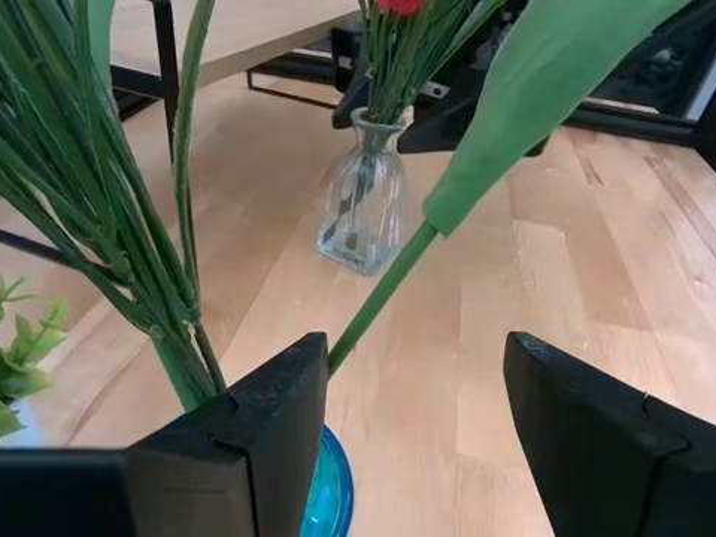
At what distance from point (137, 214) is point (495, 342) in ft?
0.90

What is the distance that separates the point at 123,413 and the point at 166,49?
184 millimetres

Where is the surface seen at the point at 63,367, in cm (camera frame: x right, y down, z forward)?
(-16.7, 5.6, 27.1)

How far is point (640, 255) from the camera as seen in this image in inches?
17.25

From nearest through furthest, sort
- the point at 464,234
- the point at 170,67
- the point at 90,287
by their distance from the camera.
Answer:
1. the point at 170,67
2. the point at 90,287
3. the point at 464,234

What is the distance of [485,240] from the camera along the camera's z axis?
427mm

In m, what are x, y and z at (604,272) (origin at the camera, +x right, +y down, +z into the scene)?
(0.210, 0.003, 0.409)

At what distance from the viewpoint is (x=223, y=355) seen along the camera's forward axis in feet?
0.96

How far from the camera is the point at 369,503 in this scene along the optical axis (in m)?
0.23

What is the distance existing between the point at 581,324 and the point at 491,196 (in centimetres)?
18.9

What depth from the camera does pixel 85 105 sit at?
86mm

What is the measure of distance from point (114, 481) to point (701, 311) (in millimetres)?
454

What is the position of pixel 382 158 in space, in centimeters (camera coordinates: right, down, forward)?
(1.7, -7.6, 33.7)

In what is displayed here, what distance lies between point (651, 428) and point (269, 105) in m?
0.64

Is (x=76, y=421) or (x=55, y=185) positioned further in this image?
(x=76, y=421)

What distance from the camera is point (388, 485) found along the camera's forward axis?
0.24m

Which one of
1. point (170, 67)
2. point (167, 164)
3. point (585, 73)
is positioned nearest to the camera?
point (585, 73)

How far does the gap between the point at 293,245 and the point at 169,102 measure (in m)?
0.17

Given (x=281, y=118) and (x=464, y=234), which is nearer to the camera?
(x=464, y=234)

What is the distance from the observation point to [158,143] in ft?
1.67

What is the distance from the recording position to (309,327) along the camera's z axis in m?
0.32

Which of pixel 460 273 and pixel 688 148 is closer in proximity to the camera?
pixel 460 273

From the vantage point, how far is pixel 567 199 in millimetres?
514
